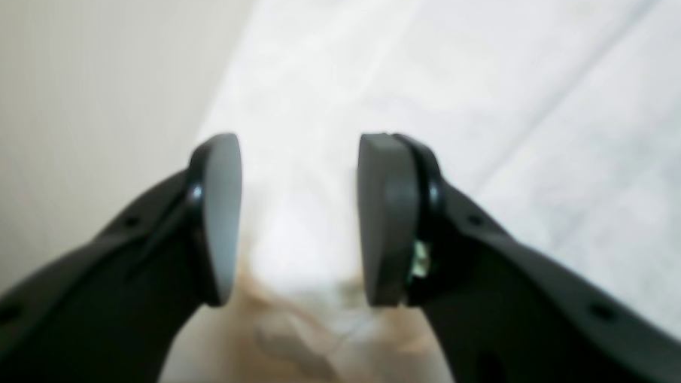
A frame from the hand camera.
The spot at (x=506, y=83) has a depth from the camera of 14.1 cm.
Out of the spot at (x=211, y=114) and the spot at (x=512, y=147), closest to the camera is the spot at (x=512, y=147).
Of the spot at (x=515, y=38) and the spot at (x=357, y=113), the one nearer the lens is the spot at (x=515, y=38).
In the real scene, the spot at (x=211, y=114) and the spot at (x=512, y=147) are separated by 12.8 cm, point to point.
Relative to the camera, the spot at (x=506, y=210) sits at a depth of 15.4 cm.
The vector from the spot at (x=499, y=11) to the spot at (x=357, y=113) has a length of 5.9 cm.
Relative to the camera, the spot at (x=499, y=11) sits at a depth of 13.4 cm.
